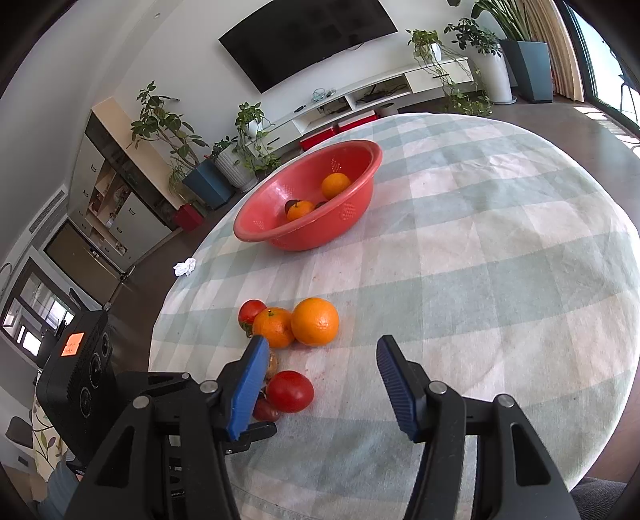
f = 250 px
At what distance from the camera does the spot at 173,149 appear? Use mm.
approx. 2083 millimeters
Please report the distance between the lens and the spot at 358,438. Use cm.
approx. 12.6 centimeters
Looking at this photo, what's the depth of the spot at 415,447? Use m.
approx. 0.106 meters
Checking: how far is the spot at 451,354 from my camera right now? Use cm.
approx. 13.1 centimeters
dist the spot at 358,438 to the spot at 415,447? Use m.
approx. 0.037 meters
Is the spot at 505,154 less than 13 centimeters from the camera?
no
